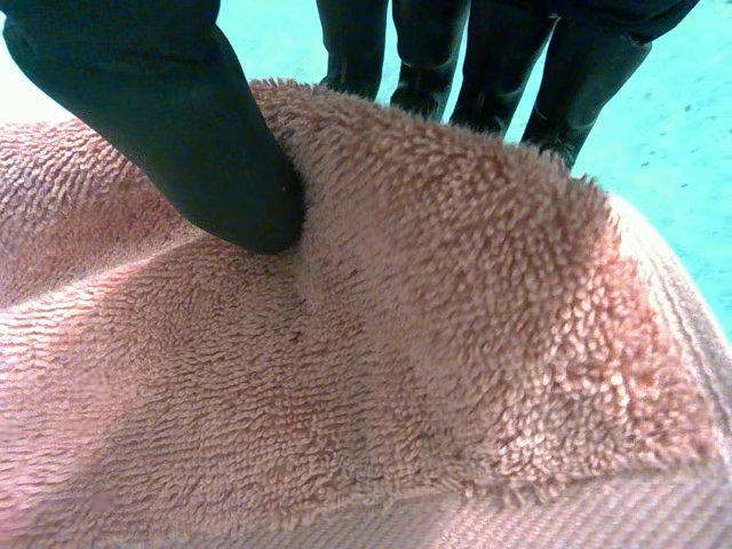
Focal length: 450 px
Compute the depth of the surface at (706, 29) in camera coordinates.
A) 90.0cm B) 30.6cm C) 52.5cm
C) 52.5cm
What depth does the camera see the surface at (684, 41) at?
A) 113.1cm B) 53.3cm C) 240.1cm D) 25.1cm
B) 53.3cm
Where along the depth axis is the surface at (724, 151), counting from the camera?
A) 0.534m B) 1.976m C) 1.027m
A) 0.534m
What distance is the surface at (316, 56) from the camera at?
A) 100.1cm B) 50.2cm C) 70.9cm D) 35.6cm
C) 70.9cm
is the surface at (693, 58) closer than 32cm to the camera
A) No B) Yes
A) No
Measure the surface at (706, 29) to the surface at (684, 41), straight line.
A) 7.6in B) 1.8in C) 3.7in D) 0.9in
D) 0.9in
